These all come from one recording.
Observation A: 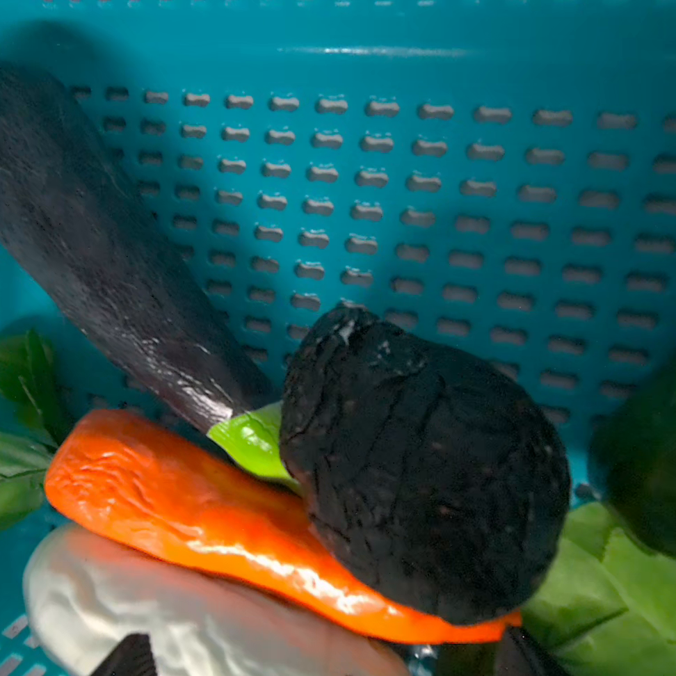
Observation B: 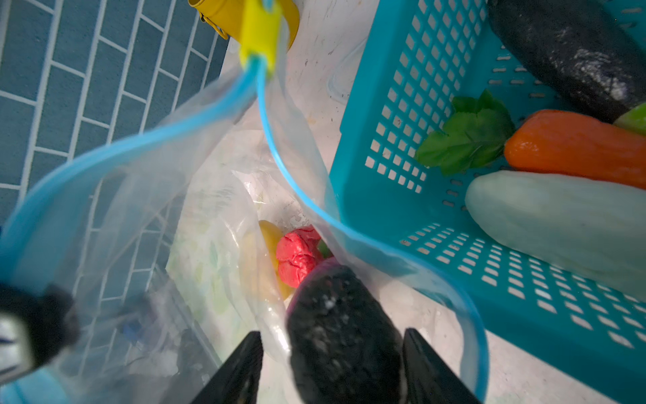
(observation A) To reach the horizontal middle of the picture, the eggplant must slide right.
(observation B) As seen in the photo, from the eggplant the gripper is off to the left.
